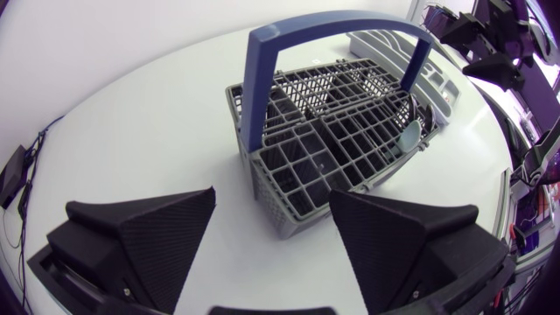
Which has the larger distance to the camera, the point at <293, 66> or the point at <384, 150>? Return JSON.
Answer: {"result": "point at <293, 66>"}
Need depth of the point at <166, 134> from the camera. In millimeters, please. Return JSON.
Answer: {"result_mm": 304}
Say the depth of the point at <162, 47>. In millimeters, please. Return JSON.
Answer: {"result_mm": 447}
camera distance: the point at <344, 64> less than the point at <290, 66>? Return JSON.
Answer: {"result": true}
